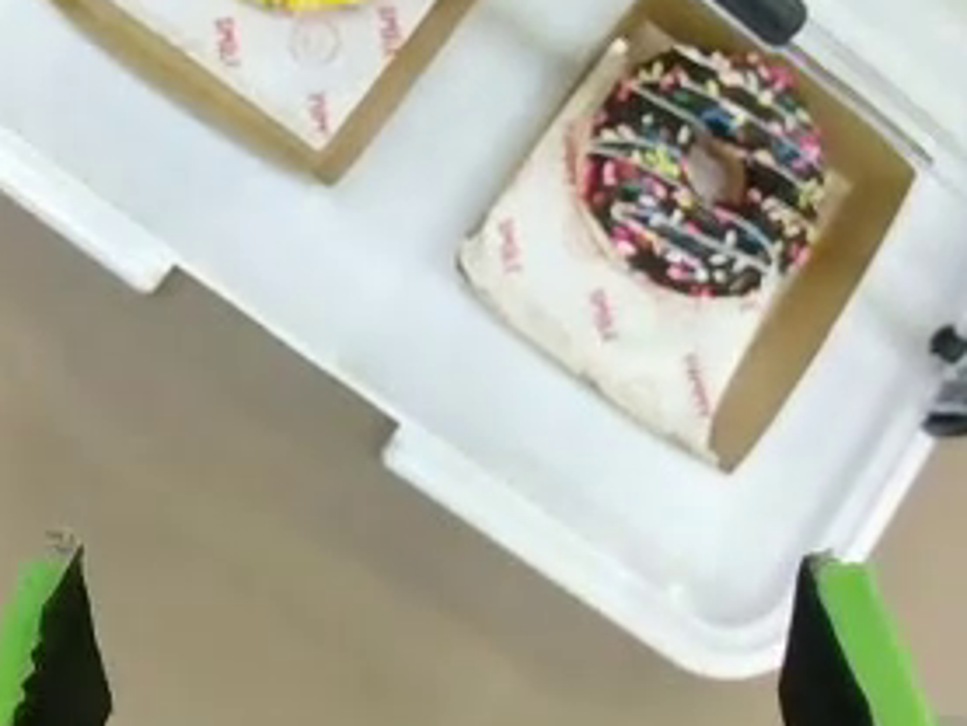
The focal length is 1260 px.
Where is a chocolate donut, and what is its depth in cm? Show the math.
Location: (703, 158)
Opposite edges: (703, 54), (703, 294)
Size in the image = 294 - 54 = 240 px
Actual size ≈ 8.8 cm
Distance = focal length * actual size / size in the image = 1260 * 8.8 / 240 = 46.2 cm
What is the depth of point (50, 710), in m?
0.130
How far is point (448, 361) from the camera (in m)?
0.460
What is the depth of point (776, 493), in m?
0.474
